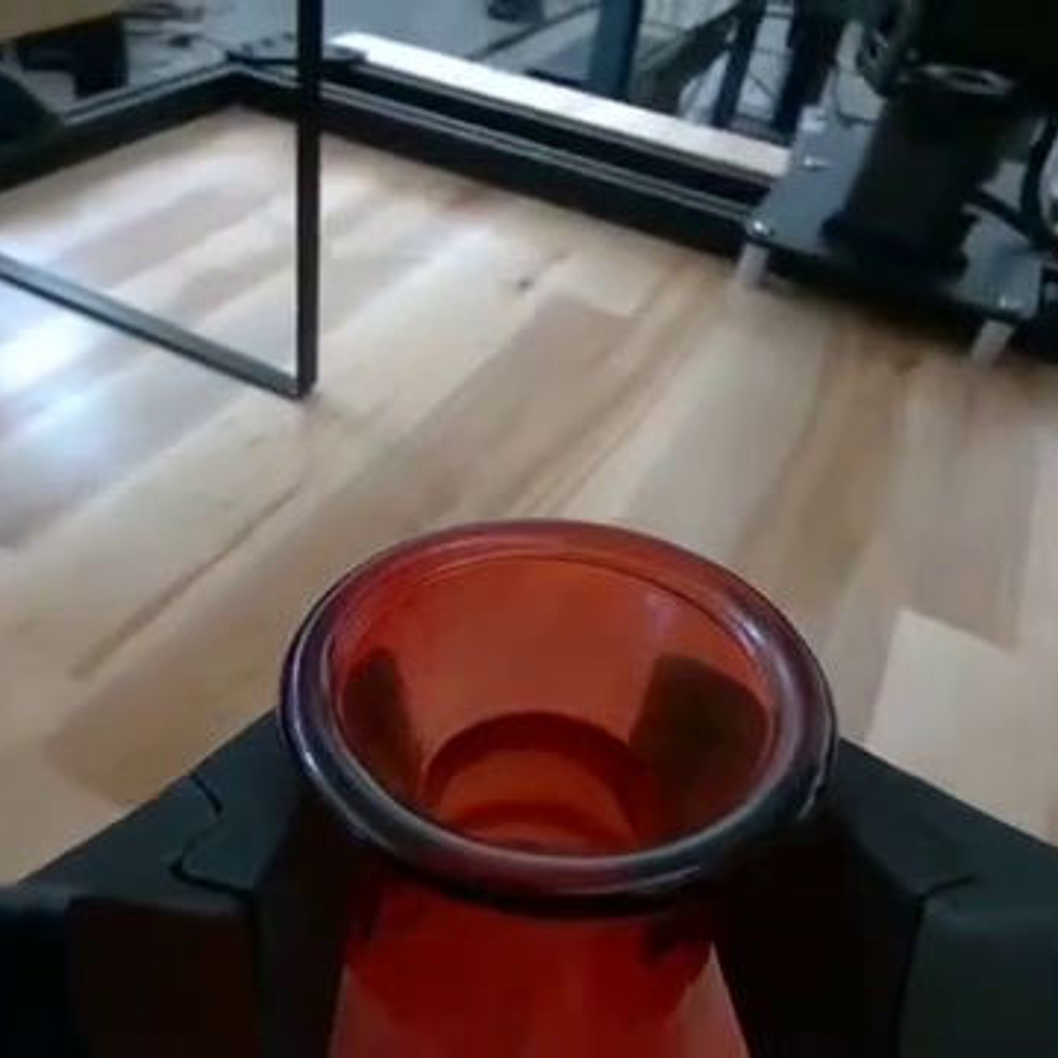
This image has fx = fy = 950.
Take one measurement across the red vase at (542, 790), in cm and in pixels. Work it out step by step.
Physical size ≈ 3.8 cm
Edges: (318, 790), (818, 790)
Apparent size = 818 - 318 = 500 px
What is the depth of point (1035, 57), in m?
0.36
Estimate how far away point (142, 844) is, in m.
0.06
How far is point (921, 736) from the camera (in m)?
0.25
